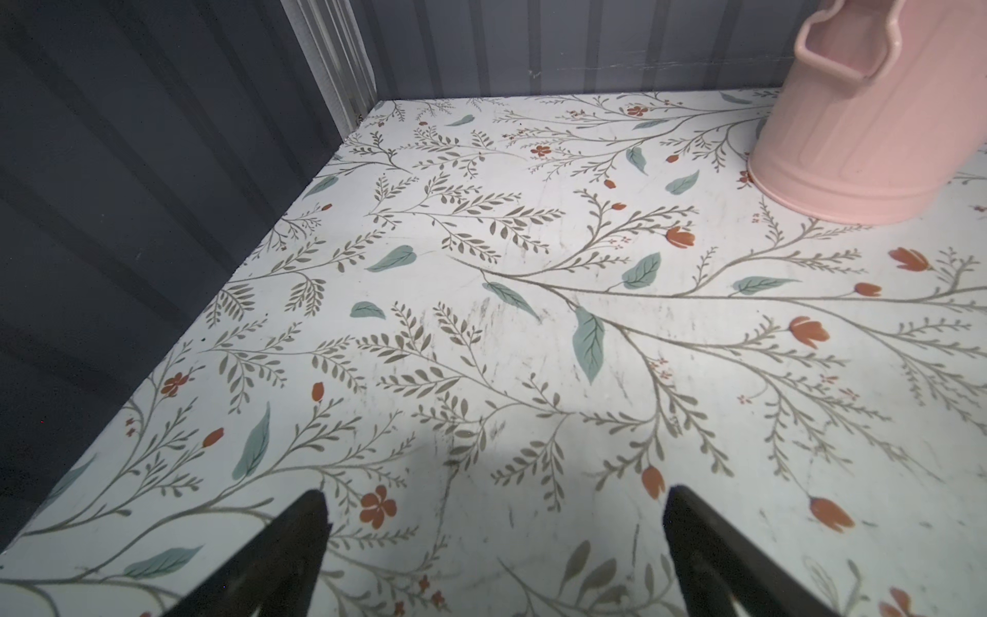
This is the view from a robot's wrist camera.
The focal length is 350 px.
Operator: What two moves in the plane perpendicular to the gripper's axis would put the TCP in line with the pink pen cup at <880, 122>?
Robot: Move 17.6 centimetres right and 8.8 centimetres up.
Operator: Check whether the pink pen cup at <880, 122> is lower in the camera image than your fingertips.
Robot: No.
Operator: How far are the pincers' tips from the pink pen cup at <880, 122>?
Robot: Close to 22.7 centimetres.
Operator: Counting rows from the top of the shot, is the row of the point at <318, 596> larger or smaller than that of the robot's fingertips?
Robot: The row number is larger for the point at <318, 596>.
